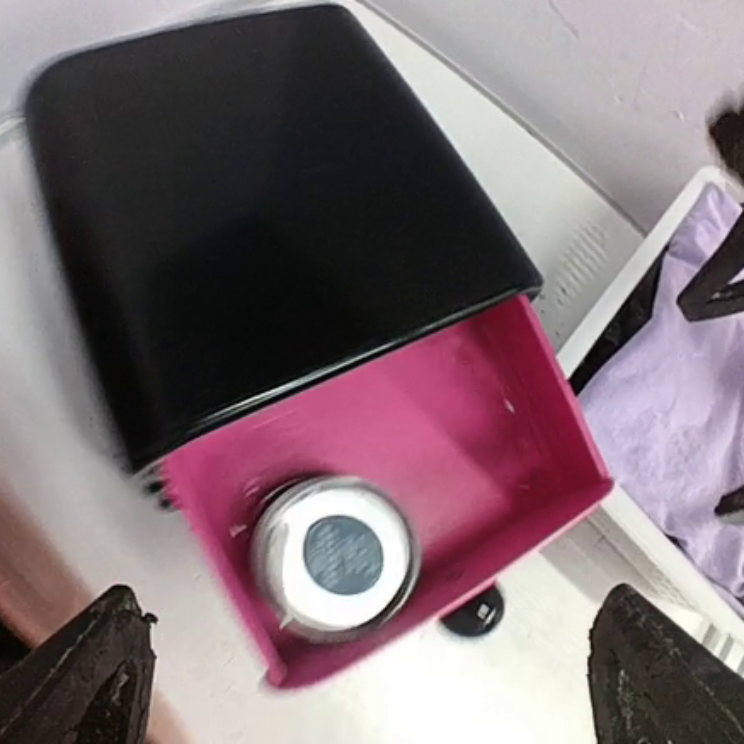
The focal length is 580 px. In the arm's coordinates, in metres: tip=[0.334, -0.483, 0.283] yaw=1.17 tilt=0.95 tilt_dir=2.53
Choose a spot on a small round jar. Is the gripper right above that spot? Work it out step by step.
Small round jar: at (336, 557)
Going straight down, the gripper lands at: (284, 614)
Offset right in the image ≈ 0.019 m
Offset up in the image ≈ 0.022 m
Image right, in the arm's axes = (cos(yaw), sin(yaw)) = (cos(1.17), sin(1.17)) = (0.390, 0.921)
Image up, in the arm's axes = (-sin(yaw), cos(yaw)) = (-0.921, 0.390)
Move = offset right × image right + offset up × image up = 0.019 × (0.390, 0.921) + 0.022 × (-0.921, 0.390) = (-0.013, 0.026) m
New position = tip + move = (0.334, -0.483) + (-0.013, 0.026) = (0.321, -0.457) m
Length of the move = √((-0.013)² + 0.026²) = 0.029 m
Lined up (within 0.02 m)? 0.029 ≥ 0.02, so no
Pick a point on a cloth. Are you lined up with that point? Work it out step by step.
Cloth: at (692, 411)
Going straight down, the gripper lands at: (284, 614)
Offset right in the image ≈ 0.284 m
Offset up in the image ≈ 0.120 m
Image right, in the arm's axes = (cos(yaw), sin(yaw)) = (cos(1.17), sin(1.17)) = (0.390, 0.921)
Image up, in the arm's axes = (-sin(yaw), cos(yaw)) = (-0.921, 0.390)
Move = offset right × image right + offset up × image up = 0.284 × (0.390, 0.921) + 0.120 × (-0.921, 0.390) = (0.000, 0.308) m
New position = tip + move = (0.334, -0.483) + (0.000, 0.308) = (0.334, -0.175) m
Length of the move = √(0.000² + 0.308²) = 0.308 m
Lined up (within 0.02 m)? 0.308 ≥ 0.02, so no
